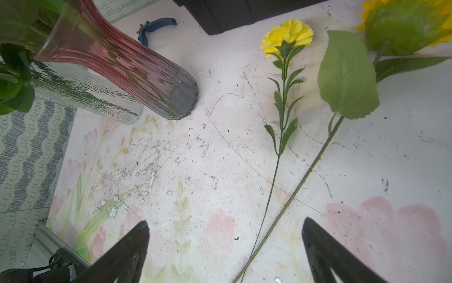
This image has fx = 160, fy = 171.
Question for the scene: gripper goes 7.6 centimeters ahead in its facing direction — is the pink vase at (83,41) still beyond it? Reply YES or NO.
YES

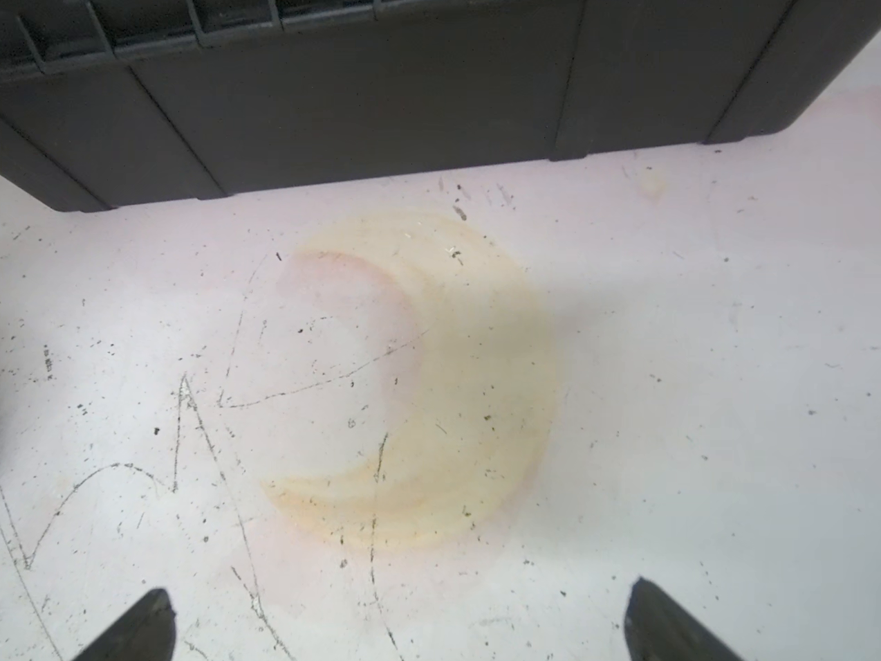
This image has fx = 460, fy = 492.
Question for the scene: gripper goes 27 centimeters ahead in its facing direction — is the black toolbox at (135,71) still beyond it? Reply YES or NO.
NO

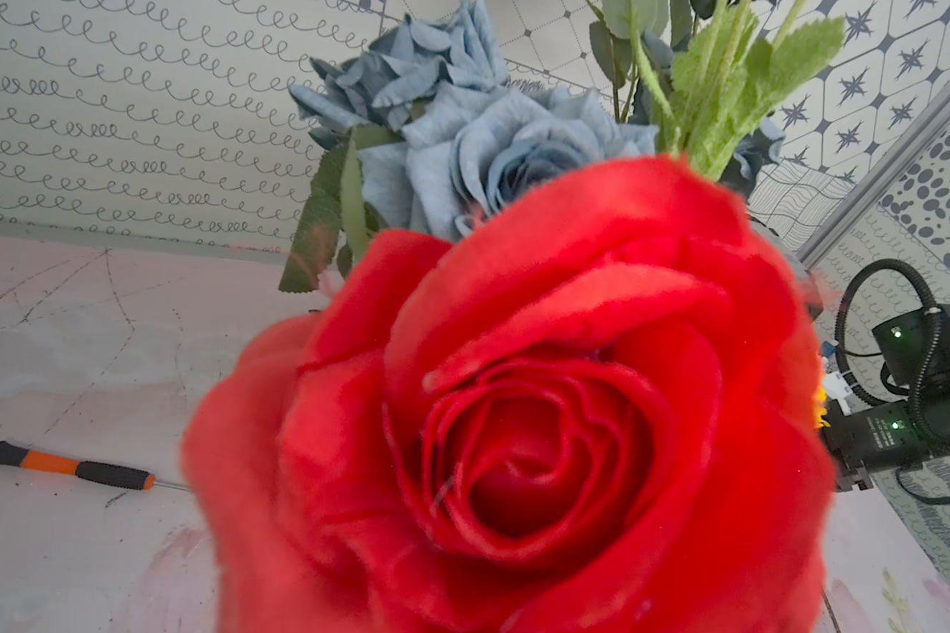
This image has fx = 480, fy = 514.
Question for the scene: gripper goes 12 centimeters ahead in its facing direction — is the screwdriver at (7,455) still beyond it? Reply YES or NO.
YES

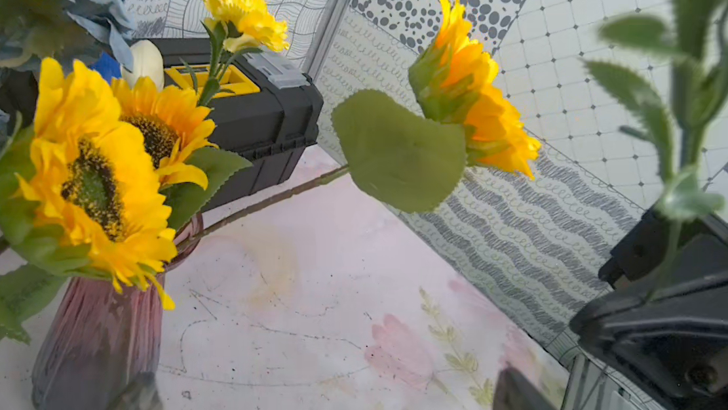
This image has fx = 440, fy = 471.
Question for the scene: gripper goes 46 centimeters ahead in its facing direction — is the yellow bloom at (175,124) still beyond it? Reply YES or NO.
NO

